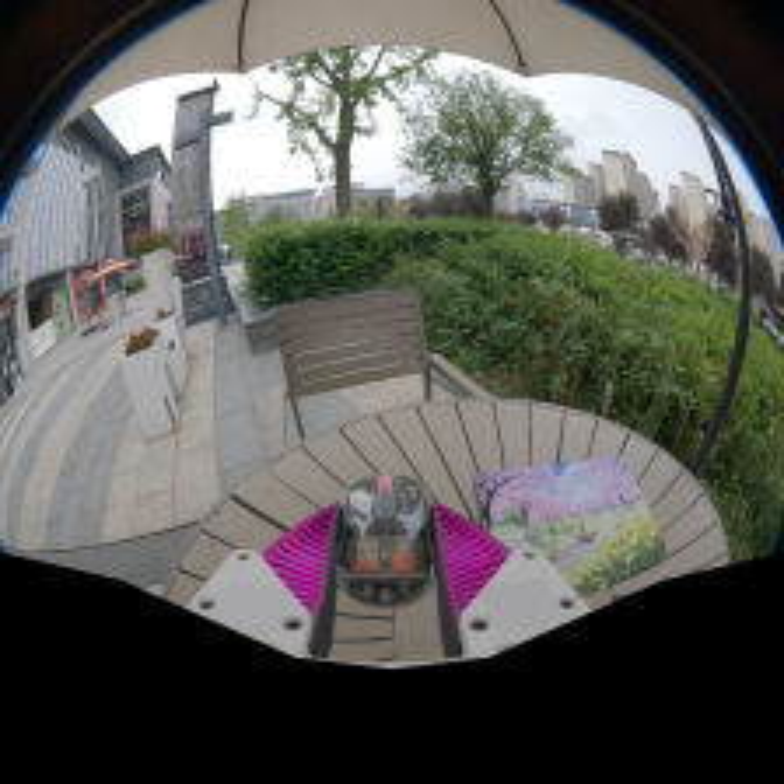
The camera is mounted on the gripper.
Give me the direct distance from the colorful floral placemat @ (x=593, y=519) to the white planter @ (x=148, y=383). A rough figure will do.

Around 2408 mm

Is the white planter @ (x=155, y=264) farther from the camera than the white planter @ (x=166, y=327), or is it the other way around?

The white planter @ (x=155, y=264)

